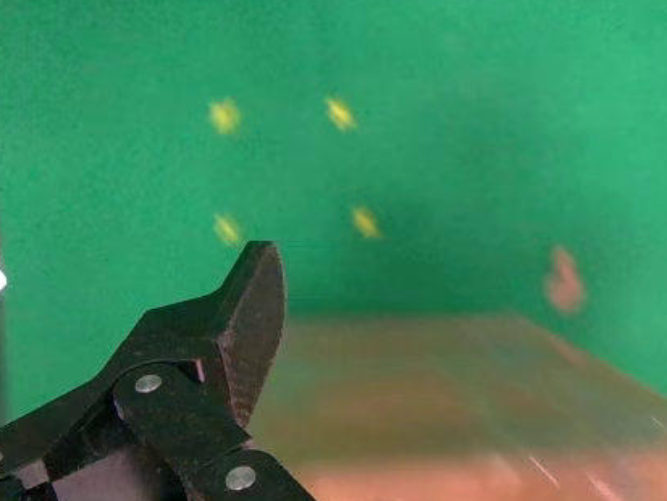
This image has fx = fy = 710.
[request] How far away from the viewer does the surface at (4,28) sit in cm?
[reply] 41.2 centimeters
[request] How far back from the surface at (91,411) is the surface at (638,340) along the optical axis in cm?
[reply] 27.1 centimeters
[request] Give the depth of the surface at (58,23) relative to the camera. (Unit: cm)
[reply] 40.8 centimeters
